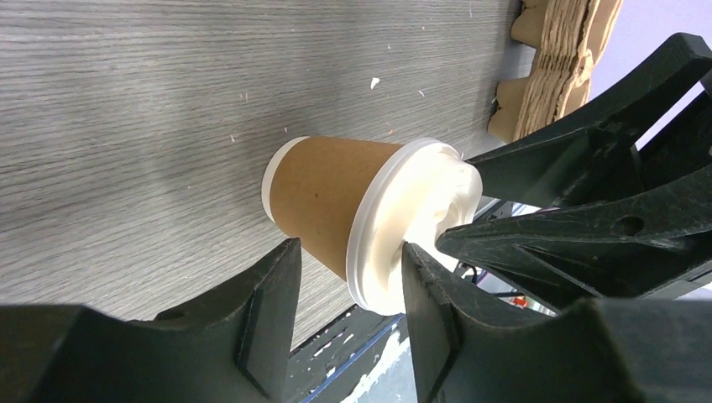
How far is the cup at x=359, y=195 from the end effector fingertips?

0.9 inches

